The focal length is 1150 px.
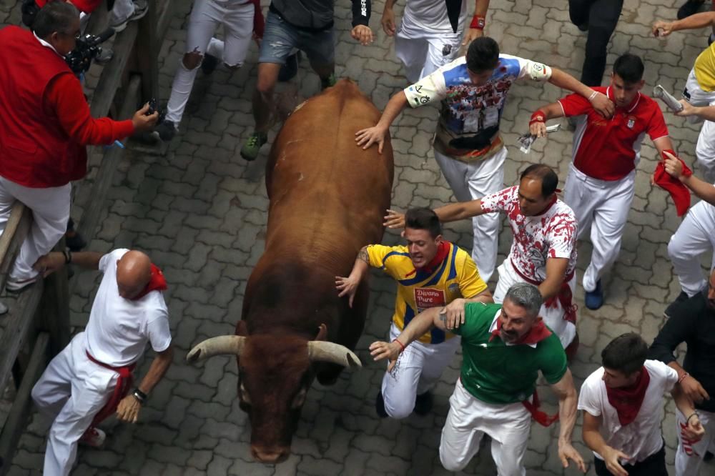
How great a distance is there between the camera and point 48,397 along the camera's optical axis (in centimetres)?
852

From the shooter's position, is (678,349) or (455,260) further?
(678,349)

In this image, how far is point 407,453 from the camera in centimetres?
909

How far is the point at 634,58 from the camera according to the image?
8.77 meters

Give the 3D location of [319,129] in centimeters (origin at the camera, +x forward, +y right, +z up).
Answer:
(967, -32, 91)

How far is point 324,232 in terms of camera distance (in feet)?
29.3

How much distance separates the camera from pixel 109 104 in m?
9.38

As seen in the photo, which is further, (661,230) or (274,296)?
(661,230)

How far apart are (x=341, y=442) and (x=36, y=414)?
2.45m

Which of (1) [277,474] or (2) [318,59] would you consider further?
(2) [318,59]

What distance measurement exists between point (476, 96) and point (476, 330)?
2404 mm

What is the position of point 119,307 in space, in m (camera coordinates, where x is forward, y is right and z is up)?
(8.06, -1.67, -0.49)

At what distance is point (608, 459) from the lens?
24.1 feet

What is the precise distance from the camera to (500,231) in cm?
1086

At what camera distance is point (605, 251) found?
9805 millimetres

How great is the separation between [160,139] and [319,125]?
2110mm

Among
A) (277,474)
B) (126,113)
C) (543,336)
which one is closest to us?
(543,336)

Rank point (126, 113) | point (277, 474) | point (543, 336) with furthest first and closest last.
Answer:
point (126, 113) > point (277, 474) > point (543, 336)

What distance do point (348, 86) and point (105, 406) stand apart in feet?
11.7

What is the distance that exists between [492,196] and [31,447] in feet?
13.4

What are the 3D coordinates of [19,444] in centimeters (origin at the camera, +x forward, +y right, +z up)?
(898, -264, -162)

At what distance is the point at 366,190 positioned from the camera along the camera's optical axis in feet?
30.9

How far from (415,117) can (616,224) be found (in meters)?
2.86
